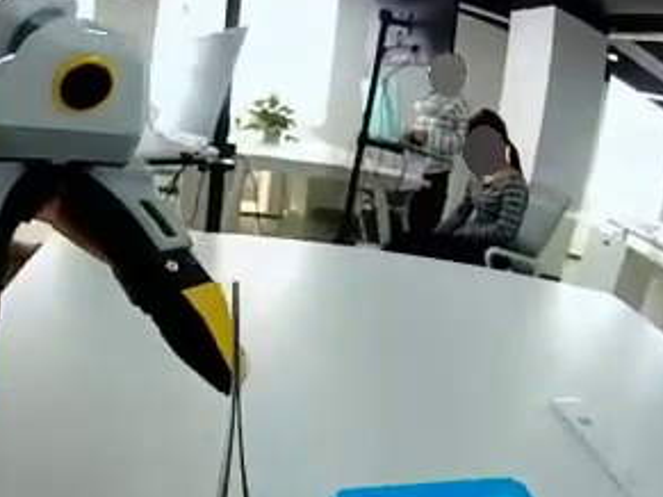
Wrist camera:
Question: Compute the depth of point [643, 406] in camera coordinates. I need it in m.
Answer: ~0.493 m

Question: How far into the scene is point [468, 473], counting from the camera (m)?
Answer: ~0.316 m

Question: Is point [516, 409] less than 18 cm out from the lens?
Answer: No

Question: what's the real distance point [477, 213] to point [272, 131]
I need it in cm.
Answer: ~155.2 cm

